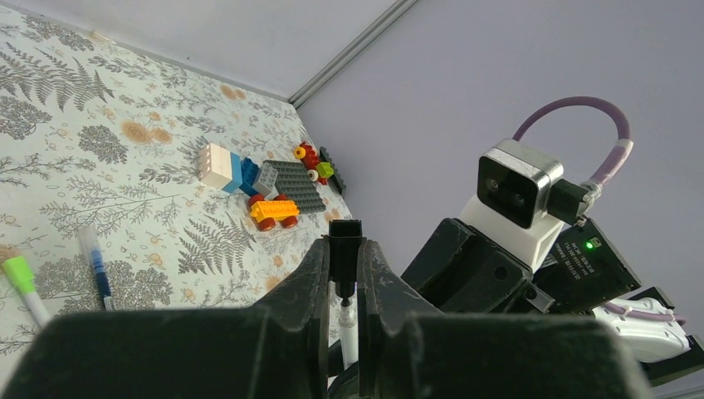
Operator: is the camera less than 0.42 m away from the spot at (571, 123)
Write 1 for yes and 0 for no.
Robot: 0
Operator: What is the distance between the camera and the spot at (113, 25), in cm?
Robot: 57.7
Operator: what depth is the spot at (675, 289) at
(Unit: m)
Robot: 0.683
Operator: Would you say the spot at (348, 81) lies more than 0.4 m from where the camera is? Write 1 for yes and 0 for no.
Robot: 1
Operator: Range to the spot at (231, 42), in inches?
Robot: 29.0
